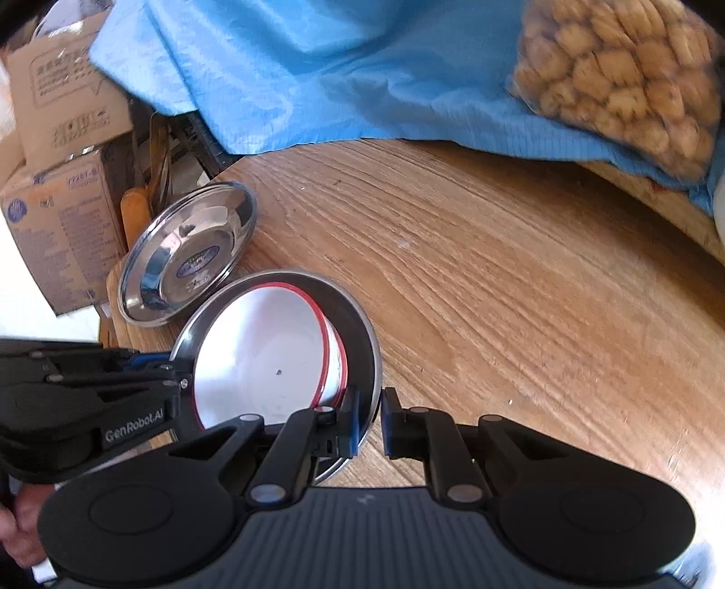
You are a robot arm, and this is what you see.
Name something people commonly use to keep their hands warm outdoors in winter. Gloves or mittens
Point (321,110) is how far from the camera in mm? 348
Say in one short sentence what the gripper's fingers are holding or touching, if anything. The gripper's fingers are positioned on either side of the rim of a steel bowl.
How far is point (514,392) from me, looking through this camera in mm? 176
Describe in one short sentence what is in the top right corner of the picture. It is a clear plastic bag full of light brown, rough-looking chunks.
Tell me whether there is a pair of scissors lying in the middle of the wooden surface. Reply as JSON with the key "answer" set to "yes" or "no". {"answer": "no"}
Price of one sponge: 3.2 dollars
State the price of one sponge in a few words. 3.2 dollars
